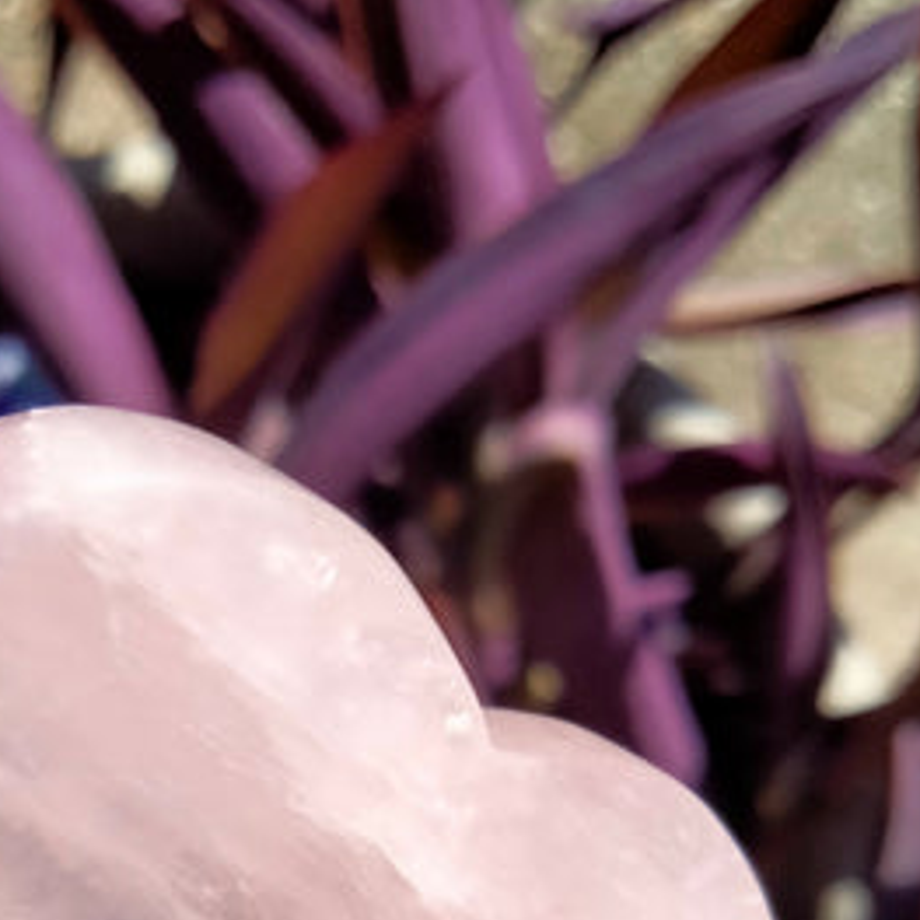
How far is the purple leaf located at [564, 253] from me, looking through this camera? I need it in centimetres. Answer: The purple leaf located at [564, 253] lies at roughly 30.1cm from the camera.
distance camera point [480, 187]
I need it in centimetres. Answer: Relative to the camera, point [480, 187] sits at a depth of 32.6cm.
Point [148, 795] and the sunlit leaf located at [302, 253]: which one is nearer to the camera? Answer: Depth-wise, of point [148, 795] and the sunlit leaf located at [302, 253], the nearer is point [148, 795].
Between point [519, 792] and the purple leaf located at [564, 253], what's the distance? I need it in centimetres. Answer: In the real scene, point [519, 792] and the purple leaf located at [564, 253] are separated by 7.1cm, point to point.
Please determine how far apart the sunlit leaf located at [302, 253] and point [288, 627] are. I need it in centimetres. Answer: The 3D distance between the sunlit leaf located at [302, 253] and point [288, 627] comes to 7.0cm.
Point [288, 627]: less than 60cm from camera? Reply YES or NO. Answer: YES
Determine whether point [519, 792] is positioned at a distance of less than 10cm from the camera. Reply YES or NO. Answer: NO
